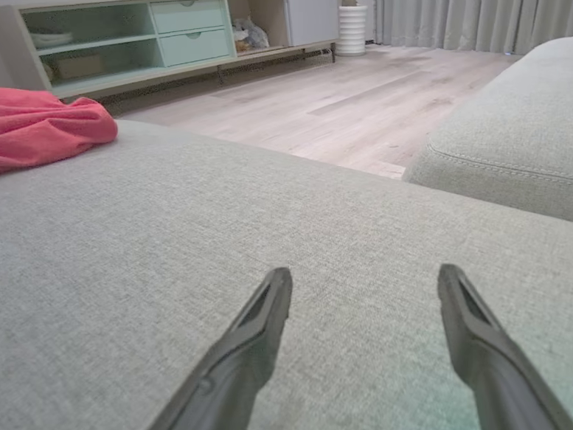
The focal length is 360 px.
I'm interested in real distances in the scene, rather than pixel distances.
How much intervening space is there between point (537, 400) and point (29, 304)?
0.187m

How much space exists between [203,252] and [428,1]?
3.776 metres

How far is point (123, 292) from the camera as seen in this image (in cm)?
16.5

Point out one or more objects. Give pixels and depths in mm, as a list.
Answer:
- low cabinet [161, 34]: 2008 mm

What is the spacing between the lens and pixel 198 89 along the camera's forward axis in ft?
7.848

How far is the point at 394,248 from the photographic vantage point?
0.169 metres

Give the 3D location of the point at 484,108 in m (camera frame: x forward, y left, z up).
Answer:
(0.445, -0.254, 0.140)

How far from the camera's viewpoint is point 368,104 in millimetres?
1826

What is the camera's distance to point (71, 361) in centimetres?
13.5

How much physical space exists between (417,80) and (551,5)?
1.457 m

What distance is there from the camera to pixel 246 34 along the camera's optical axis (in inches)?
99.02

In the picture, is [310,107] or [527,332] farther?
[310,107]

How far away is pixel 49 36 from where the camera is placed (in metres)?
1.822

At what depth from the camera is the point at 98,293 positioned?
6.56 inches

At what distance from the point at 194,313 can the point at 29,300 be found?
0.076 metres

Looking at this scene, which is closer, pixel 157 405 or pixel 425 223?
pixel 157 405

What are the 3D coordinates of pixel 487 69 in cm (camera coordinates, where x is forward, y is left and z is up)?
(233.5, -135.1, 99.6)
